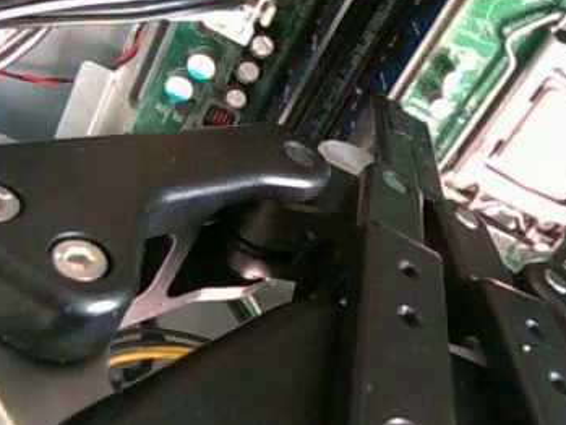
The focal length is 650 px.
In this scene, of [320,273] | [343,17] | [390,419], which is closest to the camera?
[390,419]

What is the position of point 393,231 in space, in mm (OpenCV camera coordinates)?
(18, 3, 105)

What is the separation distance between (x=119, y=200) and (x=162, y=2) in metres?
0.066

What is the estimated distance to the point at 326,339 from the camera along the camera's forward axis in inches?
3.39

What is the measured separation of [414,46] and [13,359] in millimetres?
133

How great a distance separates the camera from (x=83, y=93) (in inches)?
8.02

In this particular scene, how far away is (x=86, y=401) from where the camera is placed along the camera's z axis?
0.239 feet

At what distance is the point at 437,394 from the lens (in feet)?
0.246

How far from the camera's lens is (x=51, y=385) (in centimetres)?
7.3

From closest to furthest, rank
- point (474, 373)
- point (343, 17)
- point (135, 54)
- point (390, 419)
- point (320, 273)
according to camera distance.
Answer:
point (390, 419) < point (474, 373) < point (320, 273) < point (343, 17) < point (135, 54)

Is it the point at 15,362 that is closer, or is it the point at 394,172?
the point at 15,362

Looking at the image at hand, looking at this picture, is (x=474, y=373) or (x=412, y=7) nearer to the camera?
(x=474, y=373)

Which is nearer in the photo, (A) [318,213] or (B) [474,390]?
(B) [474,390]

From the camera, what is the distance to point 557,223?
0.686 feet

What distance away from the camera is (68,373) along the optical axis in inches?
2.96

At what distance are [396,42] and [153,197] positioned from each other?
0.107 metres

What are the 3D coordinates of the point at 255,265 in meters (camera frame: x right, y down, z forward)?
(-0.005, 0.009, 0.117)

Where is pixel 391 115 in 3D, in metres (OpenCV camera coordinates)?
(0.027, -0.023, 0.154)

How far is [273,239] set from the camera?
11.6 centimetres

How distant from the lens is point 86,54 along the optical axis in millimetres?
205

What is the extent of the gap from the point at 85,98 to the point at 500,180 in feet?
0.438

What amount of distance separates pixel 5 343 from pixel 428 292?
5.5 cm

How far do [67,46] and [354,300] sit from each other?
15.3cm
